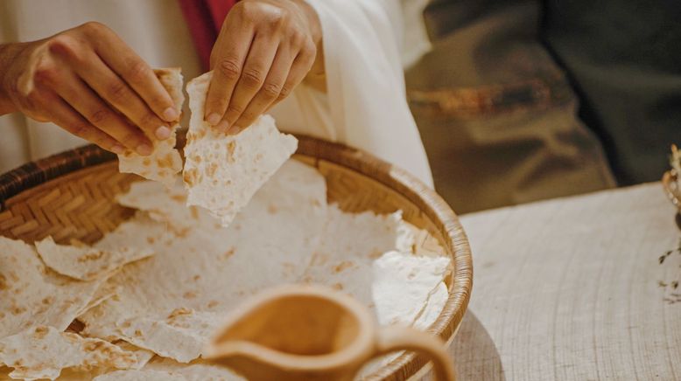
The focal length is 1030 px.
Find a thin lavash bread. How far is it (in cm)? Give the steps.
Location: (228, 157)
Endpoints: (211, 72), (239, 210)
Apparent size = √((239 - 211)² + (210 - 72)²) = 141 px
Real size ≈ 11.5 cm
Distance = focal length × real size / apparent size = 1030 × 11.5 / 141 = 84.0 cm
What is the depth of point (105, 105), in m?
0.757
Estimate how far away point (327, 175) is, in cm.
99.7
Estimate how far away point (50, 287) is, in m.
0.858
